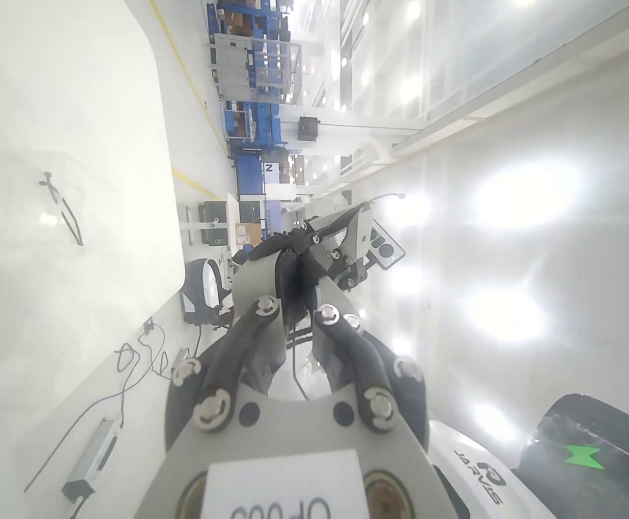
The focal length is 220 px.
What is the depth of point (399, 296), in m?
5.25
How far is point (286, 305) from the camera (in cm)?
11.4
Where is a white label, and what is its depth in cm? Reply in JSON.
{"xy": [322, 485], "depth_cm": 4.8}
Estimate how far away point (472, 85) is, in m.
3.45
